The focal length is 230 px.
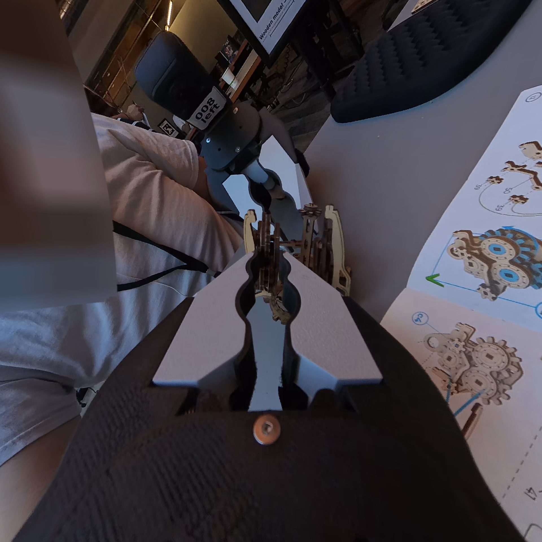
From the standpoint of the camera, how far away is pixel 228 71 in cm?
172.5

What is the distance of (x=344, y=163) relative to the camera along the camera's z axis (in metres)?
0.260

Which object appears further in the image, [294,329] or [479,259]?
[479,259]

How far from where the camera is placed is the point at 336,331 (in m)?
0.079

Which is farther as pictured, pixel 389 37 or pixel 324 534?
pixel 389 37

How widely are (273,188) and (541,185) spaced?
0.215m

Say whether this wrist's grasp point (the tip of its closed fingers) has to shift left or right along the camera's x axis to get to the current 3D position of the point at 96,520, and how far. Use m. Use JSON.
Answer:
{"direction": "left", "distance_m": 0.028}

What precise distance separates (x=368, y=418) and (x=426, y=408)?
0.62 inches

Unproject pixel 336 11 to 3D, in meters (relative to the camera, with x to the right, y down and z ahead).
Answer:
(0.224, -0.892, 0.783)

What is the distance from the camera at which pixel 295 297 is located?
9.7cm

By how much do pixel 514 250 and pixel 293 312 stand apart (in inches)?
4.49

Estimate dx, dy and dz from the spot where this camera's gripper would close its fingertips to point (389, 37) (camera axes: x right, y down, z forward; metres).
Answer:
(0.147, -0.273, 0.126)

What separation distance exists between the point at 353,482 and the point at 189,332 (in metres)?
0.060

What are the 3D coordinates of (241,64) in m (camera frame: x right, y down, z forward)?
(-0.388, -2.749, 3.023)

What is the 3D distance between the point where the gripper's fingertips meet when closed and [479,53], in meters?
0.233

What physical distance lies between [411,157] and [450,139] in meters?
0.027

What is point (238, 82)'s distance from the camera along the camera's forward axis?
1.698m

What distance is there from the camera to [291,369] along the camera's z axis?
77mm

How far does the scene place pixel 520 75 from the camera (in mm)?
156

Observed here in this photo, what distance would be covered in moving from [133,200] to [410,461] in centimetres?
38.2

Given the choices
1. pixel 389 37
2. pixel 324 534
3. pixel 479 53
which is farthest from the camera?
pixel 389 37

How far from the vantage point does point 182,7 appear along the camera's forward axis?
395.0 cm

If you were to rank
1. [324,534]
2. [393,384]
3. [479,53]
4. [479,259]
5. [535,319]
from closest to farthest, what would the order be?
[324,534] → [393,384] → [535,319] → [479,259] → [479,53]

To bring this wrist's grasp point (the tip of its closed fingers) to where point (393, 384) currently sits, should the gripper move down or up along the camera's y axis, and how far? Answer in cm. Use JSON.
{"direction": "down", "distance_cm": 4.5}

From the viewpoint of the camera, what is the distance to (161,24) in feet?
13.785

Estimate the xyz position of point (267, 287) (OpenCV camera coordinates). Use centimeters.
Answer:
(-0.2, 1.1, 15.8)

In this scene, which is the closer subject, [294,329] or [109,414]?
[109,414]
